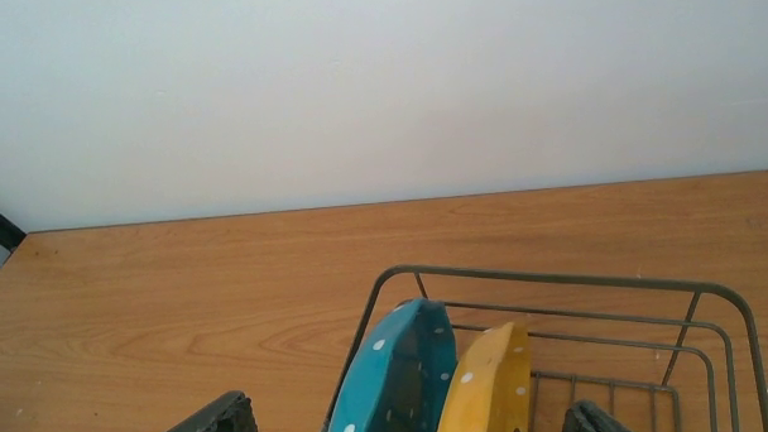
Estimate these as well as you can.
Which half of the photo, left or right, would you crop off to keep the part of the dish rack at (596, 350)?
Left.
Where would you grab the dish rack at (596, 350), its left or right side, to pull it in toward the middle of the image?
Left.
